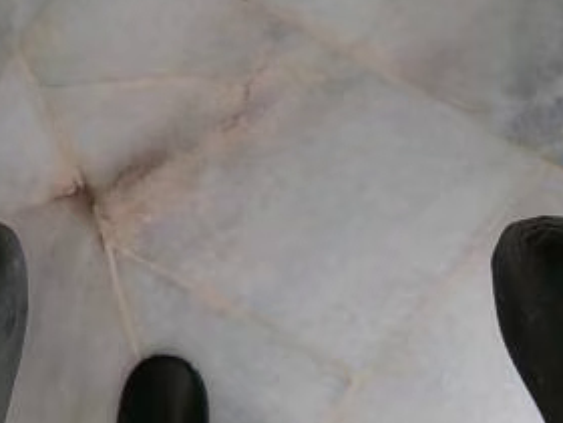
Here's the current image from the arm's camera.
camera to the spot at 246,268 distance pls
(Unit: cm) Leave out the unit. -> 66.6
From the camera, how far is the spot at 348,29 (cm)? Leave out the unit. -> 70.5
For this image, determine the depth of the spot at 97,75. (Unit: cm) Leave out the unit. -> 68.3
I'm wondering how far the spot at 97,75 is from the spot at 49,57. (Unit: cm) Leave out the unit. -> 4.6
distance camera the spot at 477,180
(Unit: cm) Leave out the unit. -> 69.4
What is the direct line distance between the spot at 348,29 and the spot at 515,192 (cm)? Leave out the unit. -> 19.1
